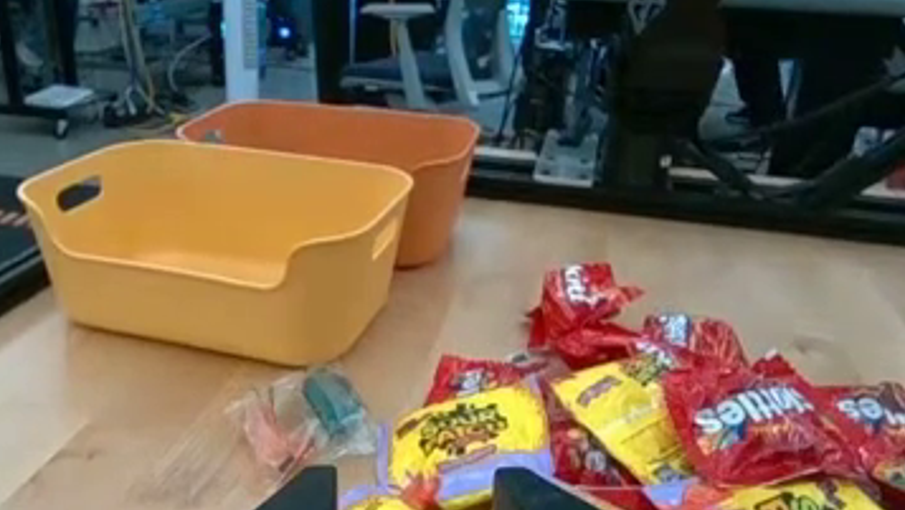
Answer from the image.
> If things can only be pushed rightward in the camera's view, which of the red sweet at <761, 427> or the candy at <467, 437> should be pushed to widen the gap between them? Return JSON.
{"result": "the red sweet"}
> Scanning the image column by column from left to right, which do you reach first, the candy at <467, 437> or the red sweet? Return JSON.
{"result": "the candy"}
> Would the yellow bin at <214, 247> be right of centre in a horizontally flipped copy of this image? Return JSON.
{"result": "yes"}
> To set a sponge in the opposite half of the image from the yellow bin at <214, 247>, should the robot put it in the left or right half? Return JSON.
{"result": "right"}
